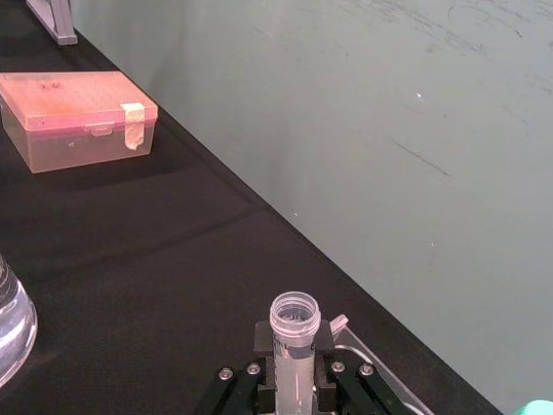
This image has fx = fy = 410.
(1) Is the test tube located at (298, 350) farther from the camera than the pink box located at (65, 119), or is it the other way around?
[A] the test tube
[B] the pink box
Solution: [B]
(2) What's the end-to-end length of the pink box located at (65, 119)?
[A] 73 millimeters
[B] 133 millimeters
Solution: [B]
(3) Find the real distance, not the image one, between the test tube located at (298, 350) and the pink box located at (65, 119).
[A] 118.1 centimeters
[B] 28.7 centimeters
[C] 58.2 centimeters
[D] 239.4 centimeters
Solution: [B]
